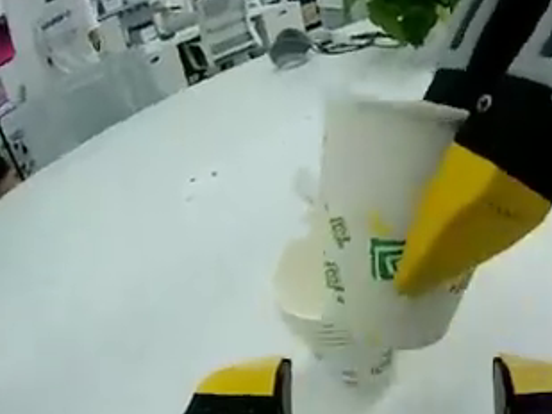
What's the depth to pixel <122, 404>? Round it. about 11 in
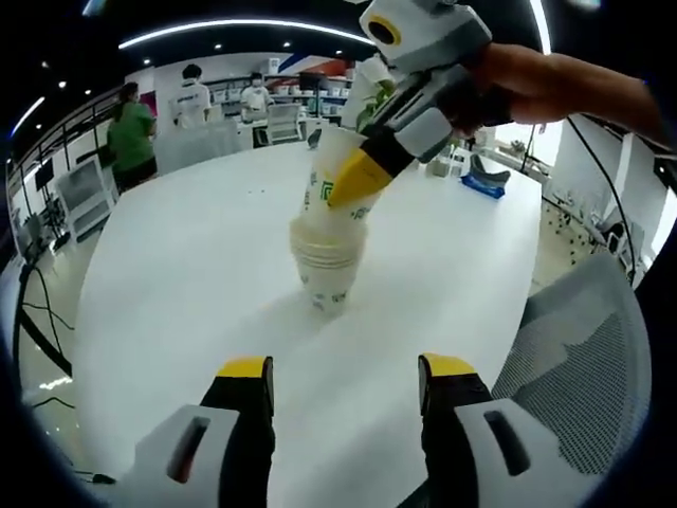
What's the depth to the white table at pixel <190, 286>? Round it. about 11 in
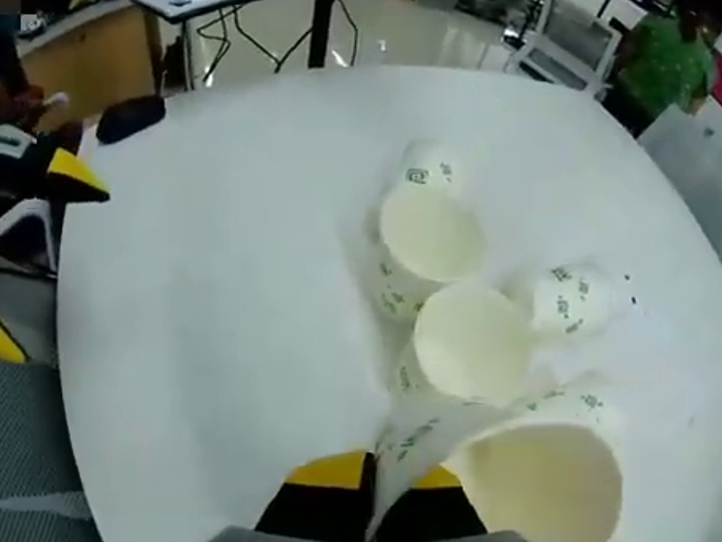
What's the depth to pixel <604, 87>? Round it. about 48 in
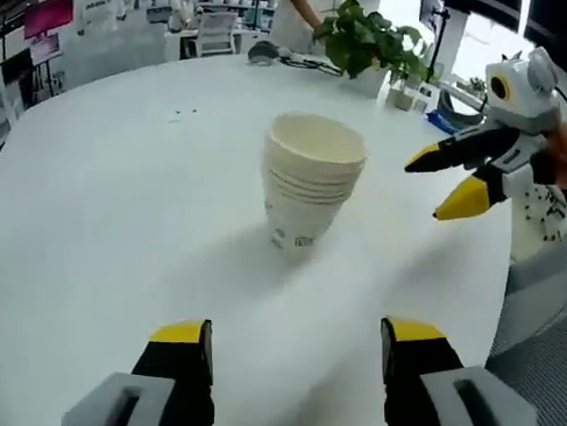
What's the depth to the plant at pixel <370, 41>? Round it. about 21 in
